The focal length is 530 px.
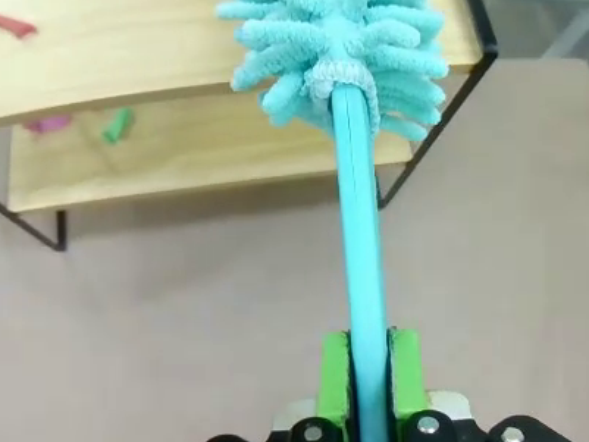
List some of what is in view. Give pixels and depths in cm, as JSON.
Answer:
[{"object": "shelf", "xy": [109, 40], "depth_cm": 32.0}]

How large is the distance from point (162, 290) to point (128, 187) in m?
0.18

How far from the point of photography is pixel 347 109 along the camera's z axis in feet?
0.45

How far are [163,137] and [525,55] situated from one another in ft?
5.47

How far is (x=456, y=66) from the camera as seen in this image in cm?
33.2

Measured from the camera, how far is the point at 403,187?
2.212ft

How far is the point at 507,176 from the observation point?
2.271 feet

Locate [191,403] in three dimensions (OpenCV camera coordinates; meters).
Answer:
(-0.120, 0.209, 0.585)

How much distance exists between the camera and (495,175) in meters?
0.69

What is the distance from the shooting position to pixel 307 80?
14.4cm

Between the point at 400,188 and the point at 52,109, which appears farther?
the point at 400,188

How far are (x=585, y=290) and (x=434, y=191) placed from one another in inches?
10.16

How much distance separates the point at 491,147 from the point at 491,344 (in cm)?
27.0

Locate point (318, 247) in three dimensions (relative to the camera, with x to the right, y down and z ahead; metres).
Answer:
(0.028, 0.032, 0.646)

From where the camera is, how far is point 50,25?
321 millimetres

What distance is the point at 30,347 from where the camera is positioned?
0.58m

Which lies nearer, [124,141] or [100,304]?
[124,141]

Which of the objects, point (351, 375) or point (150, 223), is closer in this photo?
point (351, 375)
